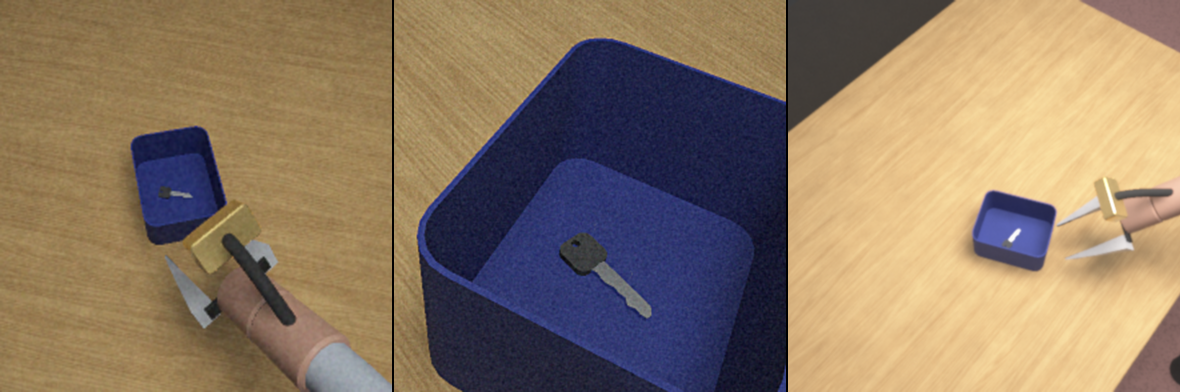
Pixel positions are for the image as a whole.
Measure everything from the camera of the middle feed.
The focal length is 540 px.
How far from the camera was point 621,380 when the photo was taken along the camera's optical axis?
14.4 cm

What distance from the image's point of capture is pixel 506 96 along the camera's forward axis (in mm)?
324

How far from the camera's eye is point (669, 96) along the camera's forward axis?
0.249 meters

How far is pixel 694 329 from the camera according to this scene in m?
0.236

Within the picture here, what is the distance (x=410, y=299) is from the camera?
22.4cm

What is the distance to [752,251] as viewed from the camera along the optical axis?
10.70 inches

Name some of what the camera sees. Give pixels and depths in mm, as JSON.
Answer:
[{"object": "key", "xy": [595, 264], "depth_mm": 245}, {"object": "bin", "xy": [665, 220], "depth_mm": 275}]

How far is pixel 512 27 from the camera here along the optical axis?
375mm

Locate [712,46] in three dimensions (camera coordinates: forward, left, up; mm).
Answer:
(400, -87, 108)

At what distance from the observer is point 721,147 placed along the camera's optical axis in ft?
0.841
